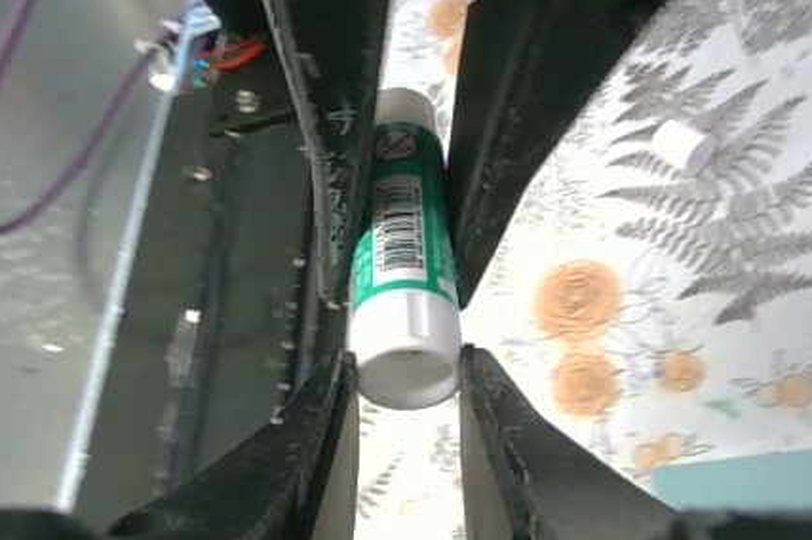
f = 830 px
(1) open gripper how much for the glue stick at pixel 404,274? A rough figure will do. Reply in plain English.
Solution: Looks like 0.02 meters.
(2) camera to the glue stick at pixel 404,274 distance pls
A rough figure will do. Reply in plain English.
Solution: 0.15 meters from the camera.
